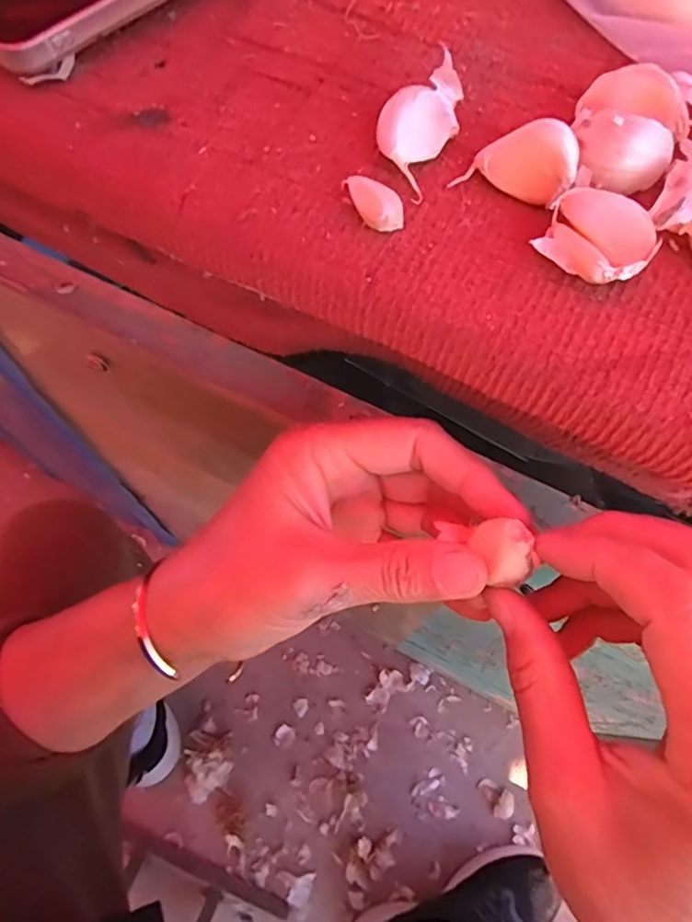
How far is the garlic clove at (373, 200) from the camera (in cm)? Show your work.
Endpoints: (359, 175), (389, 233)
True size ≈ 2.1 cm
Size in pixels = √((389 − 359)² + (233 − 175)²) = 65 px
Focal length ≈ 570 px
Depth = focal length × true size / size in pixels = 570 × 2.1 / 65 = 18.4 cm
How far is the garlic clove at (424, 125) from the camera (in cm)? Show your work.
Endpoints: (446, 48), (418, 202)
True size ≈ 5.1 cm
Size in pixels = √((446 − 418)² + (202 − 48)²) = 157 px
Depth = focal length × true size / size in pixels = 570 × 5.1 / 157 = 18.5 cm
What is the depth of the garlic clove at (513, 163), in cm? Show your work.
Endpoints: (448, 184), (573, 184)
True size ≈ 4.0 cm
Size in pixels = 573 − 448 = 125 px
Depth = focal length × true size / size in pixels = 570 × 4.0 / 125 = 18.2 cm
